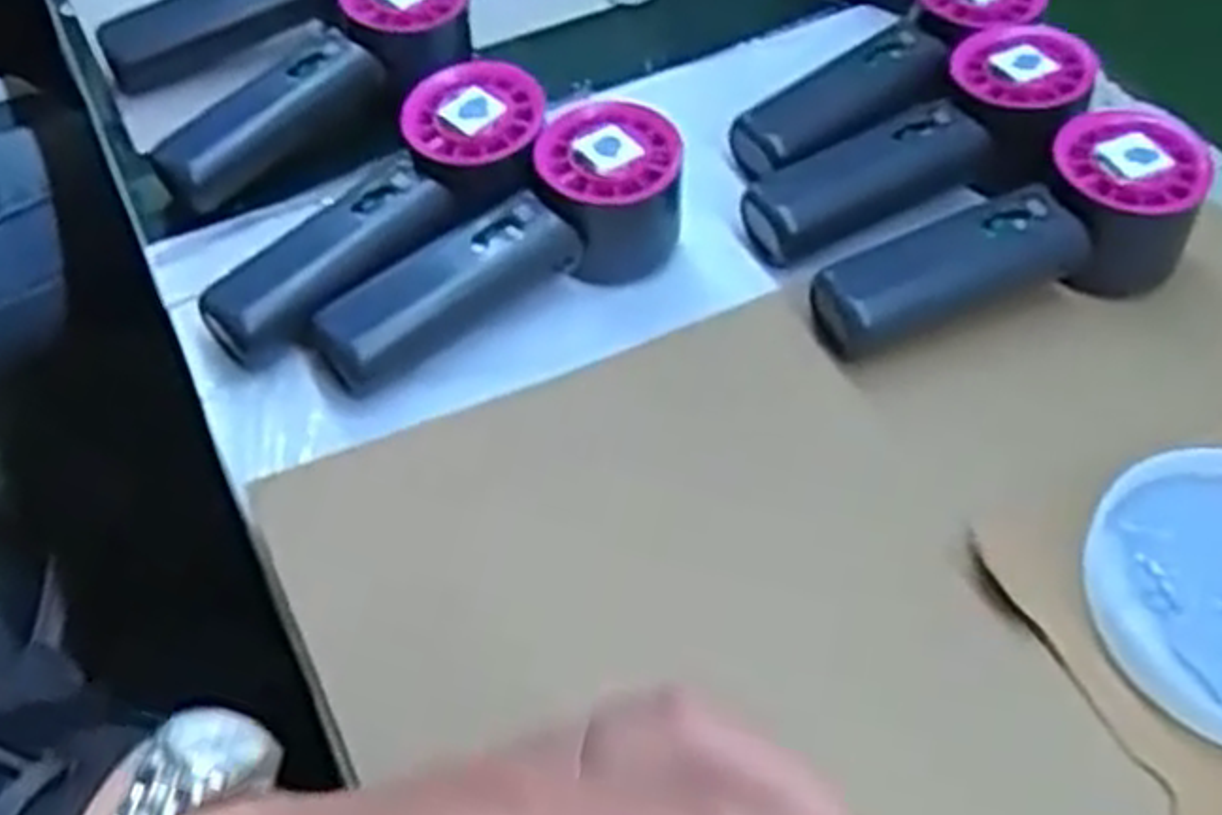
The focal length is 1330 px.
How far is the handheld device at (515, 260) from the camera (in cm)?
51.2
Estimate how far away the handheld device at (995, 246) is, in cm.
51.8
